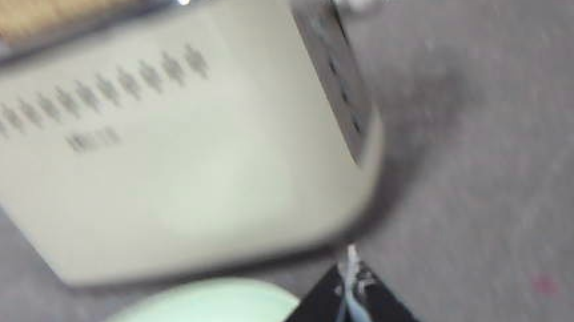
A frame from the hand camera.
[request] Would the toaster @ <193, 128> go between two walls 3 inches apart? Reply YES or NO.
[reply] NO.
[request] How long would the toaster @ <193, 128> be if I held it up to a ruler in inches? Number only.
[reply] 9.6
